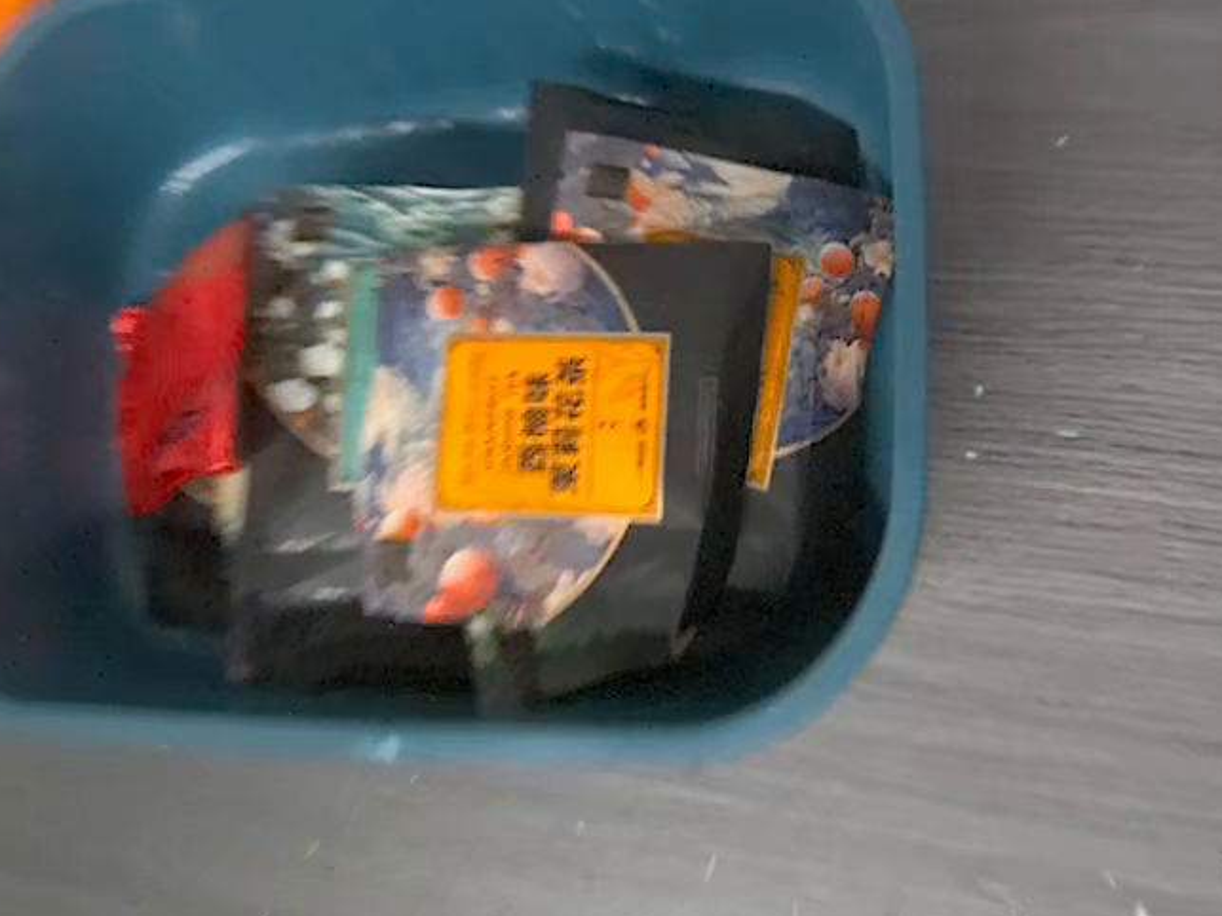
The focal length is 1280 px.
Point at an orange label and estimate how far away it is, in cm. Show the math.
Location: (555, 400)
Opposite edges: (441, 423), (665, 428)
Size in pixels = √((665 - 441)² + (428 - 423)²) = 224 px
Physical size ≈ 5.0 cm
Depth = focal length × physical size / size in pixels = 1280 × 5.0 / 224 = 28.6 cm
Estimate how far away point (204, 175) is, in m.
0.361
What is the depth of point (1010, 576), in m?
0.288
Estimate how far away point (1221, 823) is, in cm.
26.7
